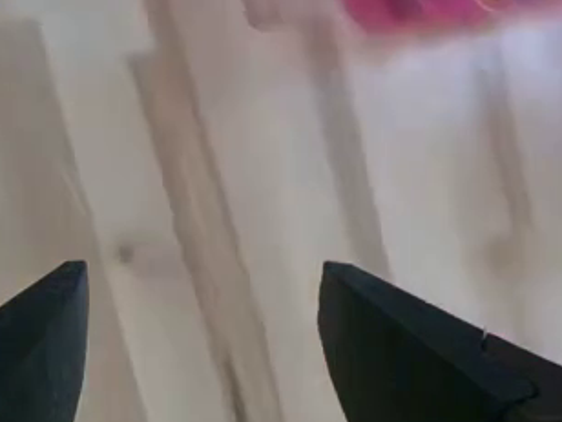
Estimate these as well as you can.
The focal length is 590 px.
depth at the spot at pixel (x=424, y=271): 31.0 centimetres
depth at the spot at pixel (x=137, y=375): 23.0 centimetres
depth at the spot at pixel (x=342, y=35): 27.9 centimetres
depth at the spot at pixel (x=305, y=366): 27.4 centimetres
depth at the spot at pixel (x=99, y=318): 22.1 centimetres
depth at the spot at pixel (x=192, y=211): 24.1 centimetres
